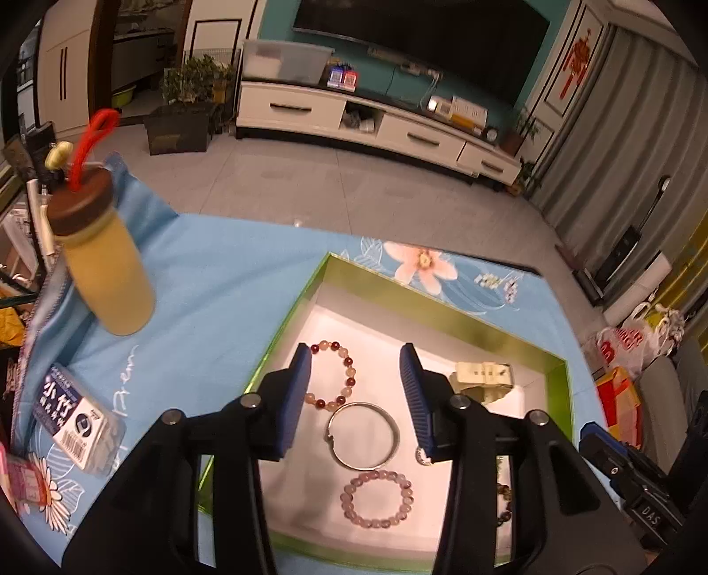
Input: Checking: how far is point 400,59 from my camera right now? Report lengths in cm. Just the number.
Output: 131.9
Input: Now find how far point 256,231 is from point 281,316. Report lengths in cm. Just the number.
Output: 11.5
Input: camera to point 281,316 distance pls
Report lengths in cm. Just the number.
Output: 24.9
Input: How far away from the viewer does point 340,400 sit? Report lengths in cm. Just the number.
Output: 20.9
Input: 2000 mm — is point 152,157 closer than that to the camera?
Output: Yes.
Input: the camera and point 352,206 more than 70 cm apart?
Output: Yes.
